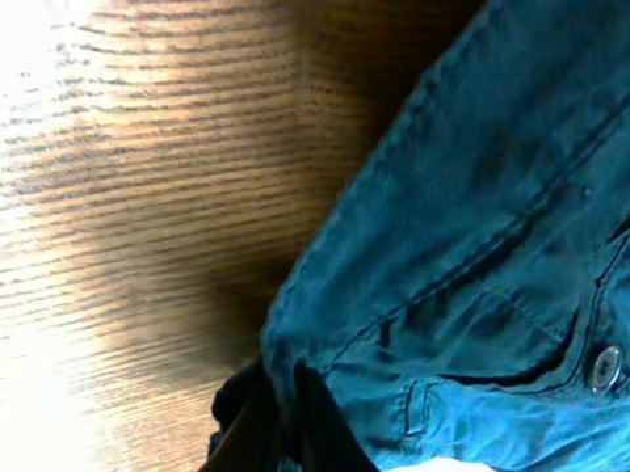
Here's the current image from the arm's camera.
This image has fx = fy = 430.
(1) I'd like the distance from the camera to the spot at (159,321).
Solution: Roughly 0.098 meters.
(2) Looking at this photo, what's the depth of the spot at (62,302)?
Solution: Depth: 0.084 meters.
(3) The spot at (80,84) is how far from the camera?
Solution: Looks like 0.062 meters.
